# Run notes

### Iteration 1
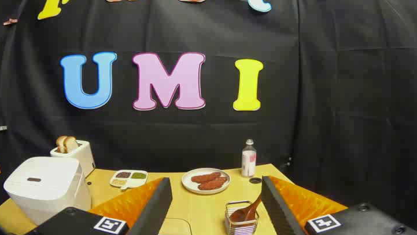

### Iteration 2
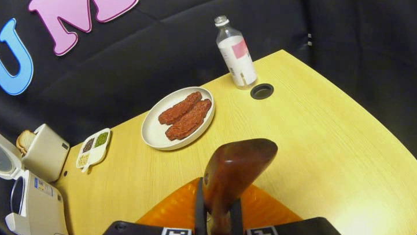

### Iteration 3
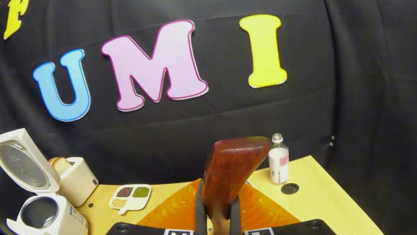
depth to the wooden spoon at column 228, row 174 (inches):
3.4
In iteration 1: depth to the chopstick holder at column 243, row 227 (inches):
15.2
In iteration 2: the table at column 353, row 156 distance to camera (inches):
8.7
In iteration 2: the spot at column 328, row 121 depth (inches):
11.4
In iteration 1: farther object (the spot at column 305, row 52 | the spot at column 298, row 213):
spot at column 305, row 52
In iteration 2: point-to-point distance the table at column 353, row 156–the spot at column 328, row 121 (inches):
3.7
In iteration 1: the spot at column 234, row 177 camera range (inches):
31.5
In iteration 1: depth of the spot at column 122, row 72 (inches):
31.9
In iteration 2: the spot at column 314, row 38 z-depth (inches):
25.7
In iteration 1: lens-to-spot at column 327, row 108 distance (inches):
35.1
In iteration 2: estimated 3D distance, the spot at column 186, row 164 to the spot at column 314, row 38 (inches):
30.3
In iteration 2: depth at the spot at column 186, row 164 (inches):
14.4
